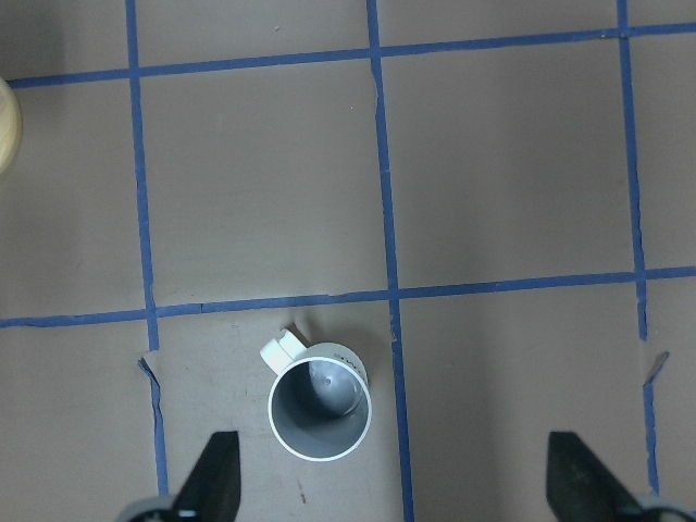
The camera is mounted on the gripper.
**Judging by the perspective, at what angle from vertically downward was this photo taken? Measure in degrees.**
2

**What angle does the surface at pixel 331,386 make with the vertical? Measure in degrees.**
89

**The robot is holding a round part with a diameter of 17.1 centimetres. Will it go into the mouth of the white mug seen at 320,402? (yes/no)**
no

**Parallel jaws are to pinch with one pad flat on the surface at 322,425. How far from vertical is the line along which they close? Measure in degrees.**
88

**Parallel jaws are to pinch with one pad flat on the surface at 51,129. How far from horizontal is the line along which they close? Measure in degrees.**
90

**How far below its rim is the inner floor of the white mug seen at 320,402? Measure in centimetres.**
9.4

